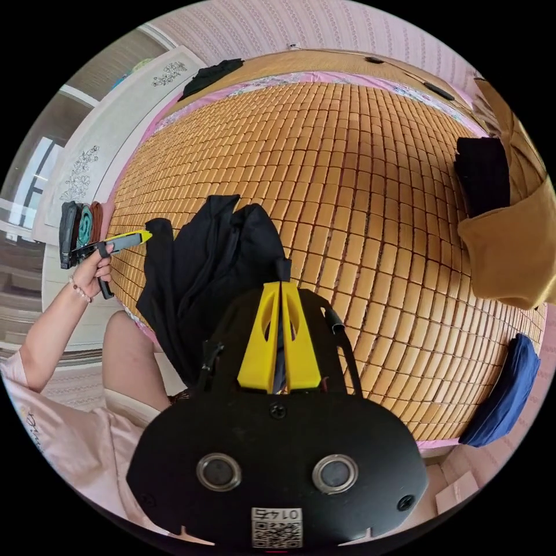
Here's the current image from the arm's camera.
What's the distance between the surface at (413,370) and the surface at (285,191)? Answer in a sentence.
They're about 33.0 cm apart.
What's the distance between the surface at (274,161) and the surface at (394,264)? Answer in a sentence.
They're about 26.7 cm apart.
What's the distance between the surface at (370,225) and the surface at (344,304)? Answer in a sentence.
They're about 11.5 cm apart.
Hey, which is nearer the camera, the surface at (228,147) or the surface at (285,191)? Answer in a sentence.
Pretty sure it's the surface at (285,191).
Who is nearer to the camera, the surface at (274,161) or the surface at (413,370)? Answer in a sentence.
The nearer one is the surface at (413,370).
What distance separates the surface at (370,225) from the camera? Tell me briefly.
Around 19.5 cm.
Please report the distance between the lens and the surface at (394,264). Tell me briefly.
18.3 cm.
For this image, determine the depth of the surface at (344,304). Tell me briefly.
About 19.8 cm.
